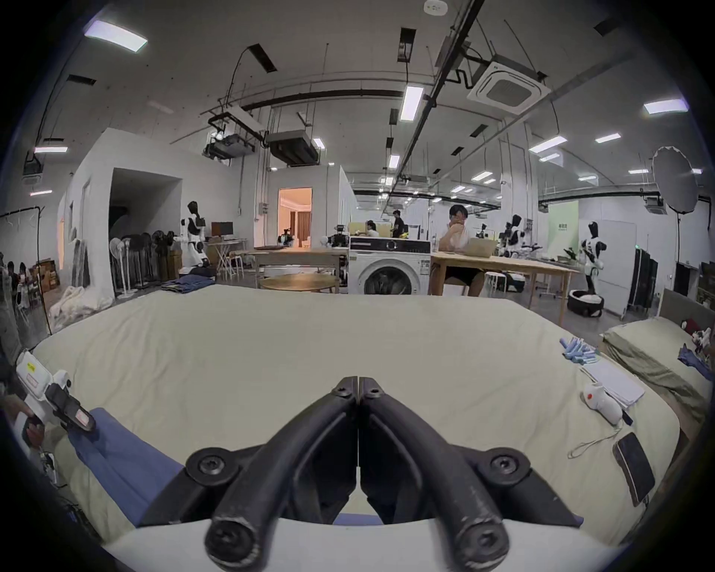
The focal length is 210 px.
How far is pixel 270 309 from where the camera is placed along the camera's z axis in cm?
77.0

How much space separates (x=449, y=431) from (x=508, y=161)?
24.993ft

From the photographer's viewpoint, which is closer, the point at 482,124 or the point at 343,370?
the point at 343,370

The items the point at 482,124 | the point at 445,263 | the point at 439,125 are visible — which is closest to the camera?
the point at 445,263

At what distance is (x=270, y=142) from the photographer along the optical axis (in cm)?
429.8

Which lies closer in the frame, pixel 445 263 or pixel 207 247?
pixel 445 263

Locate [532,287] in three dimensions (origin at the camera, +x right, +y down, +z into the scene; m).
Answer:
(2.196, 0.019, 2.068)

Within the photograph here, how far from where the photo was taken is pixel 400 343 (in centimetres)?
55.1

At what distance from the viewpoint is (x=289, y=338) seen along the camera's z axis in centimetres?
54.9

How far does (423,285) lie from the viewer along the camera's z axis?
1496mm

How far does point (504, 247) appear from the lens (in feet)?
12.682

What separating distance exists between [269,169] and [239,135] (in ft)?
5.776

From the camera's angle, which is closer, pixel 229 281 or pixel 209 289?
pixel 209 289

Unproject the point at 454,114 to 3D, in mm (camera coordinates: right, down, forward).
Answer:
(3175, -5592, 4908)

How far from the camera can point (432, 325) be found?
674 millimetres

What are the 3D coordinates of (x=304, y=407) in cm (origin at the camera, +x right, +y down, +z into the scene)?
(-8.8, 20.1, 30.7)

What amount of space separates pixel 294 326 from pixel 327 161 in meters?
9.233

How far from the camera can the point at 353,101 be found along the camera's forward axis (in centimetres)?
487.0

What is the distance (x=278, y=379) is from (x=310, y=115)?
805.9cm

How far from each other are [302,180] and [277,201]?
102.0 centimetres

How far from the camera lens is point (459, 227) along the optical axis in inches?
79.24

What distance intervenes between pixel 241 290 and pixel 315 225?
5.591m

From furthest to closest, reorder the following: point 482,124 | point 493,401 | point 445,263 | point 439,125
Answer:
point 439,125 > point 482,124 > point 445,263 > point 493,401
